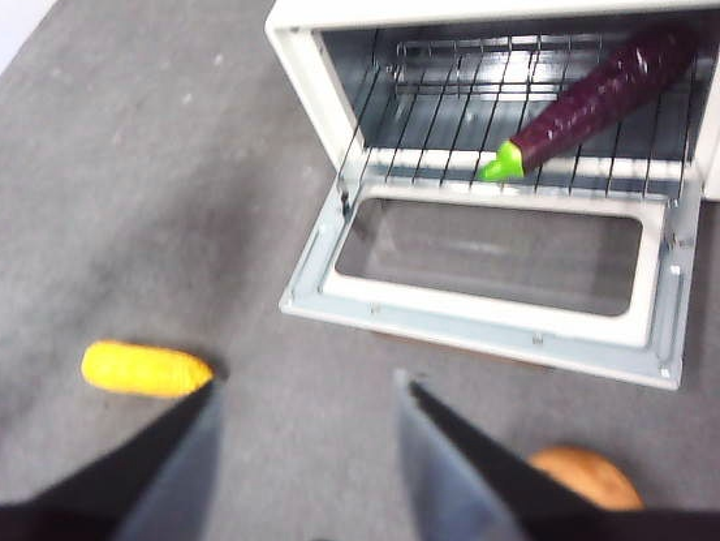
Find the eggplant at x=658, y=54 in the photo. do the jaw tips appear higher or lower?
lower
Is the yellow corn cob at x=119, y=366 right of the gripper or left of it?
left
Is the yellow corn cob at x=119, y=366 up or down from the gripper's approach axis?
down
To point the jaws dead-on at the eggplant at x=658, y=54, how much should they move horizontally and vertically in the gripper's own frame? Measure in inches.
right 8.9 in, up 2.8 in
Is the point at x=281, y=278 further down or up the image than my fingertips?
up
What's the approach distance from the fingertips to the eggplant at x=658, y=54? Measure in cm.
approximately 29.5 cm
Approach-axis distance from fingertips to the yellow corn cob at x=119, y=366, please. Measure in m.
approximately 0.342 m
